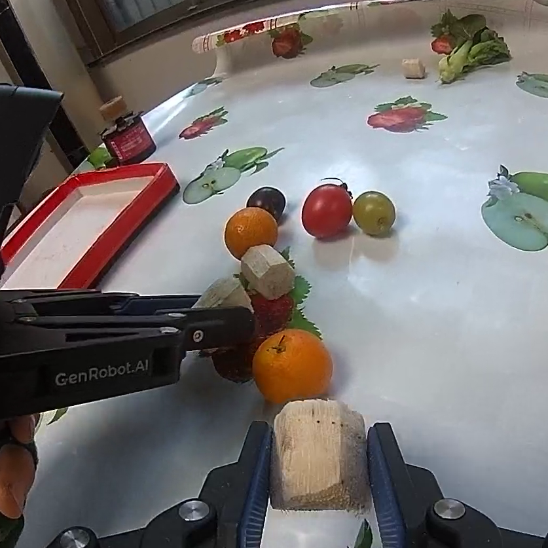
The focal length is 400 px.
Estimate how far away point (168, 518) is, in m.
0.07
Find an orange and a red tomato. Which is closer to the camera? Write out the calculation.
Orange: at (291, 363), depth: about 16.8 cm
Red tomato: at (327, 205), depth: about 23.2 cm
Compare the depths: 16.8 < 23.2
Closer: orange
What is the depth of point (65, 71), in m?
1.36
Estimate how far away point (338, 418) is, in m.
0.11
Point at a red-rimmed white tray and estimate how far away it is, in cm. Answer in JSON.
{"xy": [65, 244], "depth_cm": 35.8}
